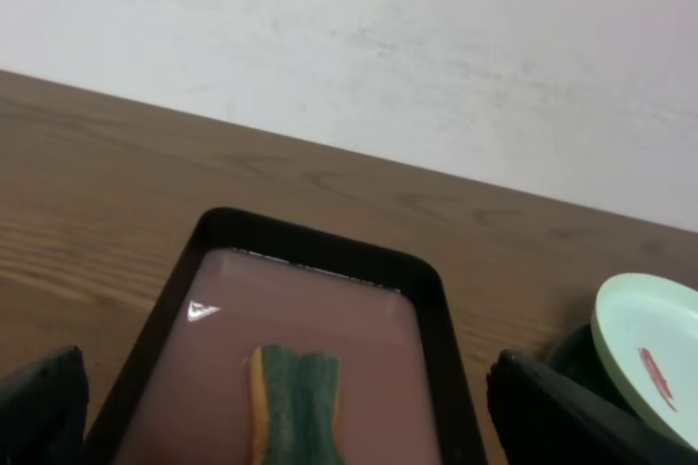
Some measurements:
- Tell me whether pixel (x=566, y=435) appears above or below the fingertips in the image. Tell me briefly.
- Pixel (x=566, y=435) appears below the fingertips in the image.
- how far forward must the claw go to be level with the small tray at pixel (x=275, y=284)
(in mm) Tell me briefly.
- Looks like 228 millimetres.
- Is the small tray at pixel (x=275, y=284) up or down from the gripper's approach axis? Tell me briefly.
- Move down.
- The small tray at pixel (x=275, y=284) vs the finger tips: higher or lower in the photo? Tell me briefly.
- The small tray at pixel (x=275, y=284) is higher in the photo.
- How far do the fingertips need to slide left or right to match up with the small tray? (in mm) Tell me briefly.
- From here, 11 millimetres to the left.
